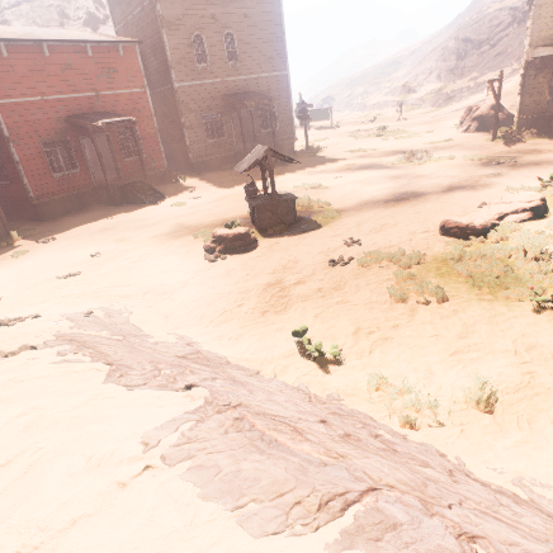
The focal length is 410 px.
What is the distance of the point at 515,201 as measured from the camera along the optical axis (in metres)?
11.1

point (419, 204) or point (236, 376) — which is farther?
point (419, 204)

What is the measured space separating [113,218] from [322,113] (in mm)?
36805

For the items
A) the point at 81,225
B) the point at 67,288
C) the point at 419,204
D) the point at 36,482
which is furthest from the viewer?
the point at 81,225

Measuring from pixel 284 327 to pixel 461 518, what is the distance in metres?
5.75

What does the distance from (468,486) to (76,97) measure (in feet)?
75.6

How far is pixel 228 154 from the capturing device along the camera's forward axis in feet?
89.5

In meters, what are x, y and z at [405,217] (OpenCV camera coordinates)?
(3.83, -1.66, 12.36)

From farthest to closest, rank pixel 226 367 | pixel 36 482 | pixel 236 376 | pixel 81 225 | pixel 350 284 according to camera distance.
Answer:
pixel 81 225 > pixel 350 284 > pixel 226 367 > pixel 236 376 > pixel 36 482

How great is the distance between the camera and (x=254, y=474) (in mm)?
1439

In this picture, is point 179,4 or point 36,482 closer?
point 36,482

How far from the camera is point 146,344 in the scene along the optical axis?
18.2ft

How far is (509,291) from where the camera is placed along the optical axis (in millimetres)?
7084

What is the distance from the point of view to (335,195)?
16286mm

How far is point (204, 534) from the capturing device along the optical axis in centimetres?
110

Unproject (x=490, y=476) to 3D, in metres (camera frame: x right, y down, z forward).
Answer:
(2.04, 1.91, 3.65)

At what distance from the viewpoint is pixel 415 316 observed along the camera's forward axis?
687 centimetres

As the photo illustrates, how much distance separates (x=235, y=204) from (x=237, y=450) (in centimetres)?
1582

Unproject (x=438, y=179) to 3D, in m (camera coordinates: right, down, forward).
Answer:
(6.40, -3.70, 16.65)

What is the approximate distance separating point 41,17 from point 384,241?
64.5 m

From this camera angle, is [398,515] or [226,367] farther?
[226,367]

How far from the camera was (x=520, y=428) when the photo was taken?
428 cm

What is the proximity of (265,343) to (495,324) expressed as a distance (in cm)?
365
